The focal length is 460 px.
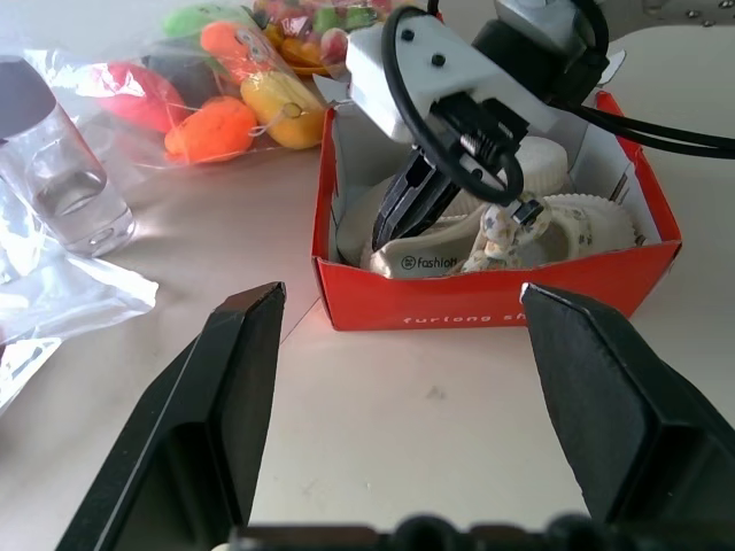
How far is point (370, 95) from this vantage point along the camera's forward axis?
0.178 m

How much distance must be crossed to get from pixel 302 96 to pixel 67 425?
29.3 cm

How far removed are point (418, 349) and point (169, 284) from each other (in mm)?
179

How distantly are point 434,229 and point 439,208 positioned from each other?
22 mm

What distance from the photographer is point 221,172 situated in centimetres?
37.7

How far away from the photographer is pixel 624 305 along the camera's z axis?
0.834 ft

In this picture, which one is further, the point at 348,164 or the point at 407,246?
the point at 348,164

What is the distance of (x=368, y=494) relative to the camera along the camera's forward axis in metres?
0.228

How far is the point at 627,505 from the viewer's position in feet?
0.218

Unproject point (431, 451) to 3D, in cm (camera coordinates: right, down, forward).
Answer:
(3.3, 9.3, 23.8)

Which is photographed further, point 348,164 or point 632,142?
point 348,164

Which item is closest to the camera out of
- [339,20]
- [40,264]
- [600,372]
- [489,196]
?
[600,372]

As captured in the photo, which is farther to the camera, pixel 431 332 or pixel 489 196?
pixel 431 332

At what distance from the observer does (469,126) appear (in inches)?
6.74

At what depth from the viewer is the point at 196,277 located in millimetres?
316

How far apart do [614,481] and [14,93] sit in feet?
1.088

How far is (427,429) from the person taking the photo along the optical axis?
245 millimetres

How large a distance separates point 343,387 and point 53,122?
243 mm

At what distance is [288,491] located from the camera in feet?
0.760

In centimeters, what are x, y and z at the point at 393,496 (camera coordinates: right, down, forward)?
(1.2, 11.1, 22.6)

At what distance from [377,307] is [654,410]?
20.1 cm

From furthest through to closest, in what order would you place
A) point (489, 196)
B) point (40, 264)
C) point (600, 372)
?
point (40, 264)
point (489, 196)
point (600, 372)

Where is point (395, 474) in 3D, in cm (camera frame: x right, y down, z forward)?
(1.4, 10.3, 23.3)
